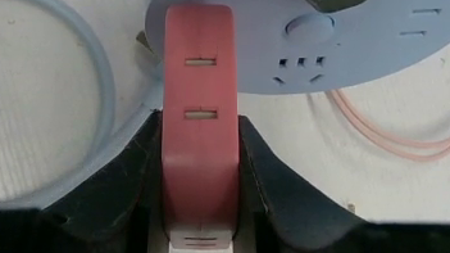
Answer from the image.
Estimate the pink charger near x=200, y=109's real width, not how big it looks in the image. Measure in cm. It's about 1.7 centimetres across.
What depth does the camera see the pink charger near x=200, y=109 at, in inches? Around 4.7 inches.
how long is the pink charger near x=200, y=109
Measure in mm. Somewhere around 63 millimetres.
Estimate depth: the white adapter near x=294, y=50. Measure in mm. About 161 millimetres from the camera.
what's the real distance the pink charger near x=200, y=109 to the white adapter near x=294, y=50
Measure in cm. roughly 5.3 centimetres
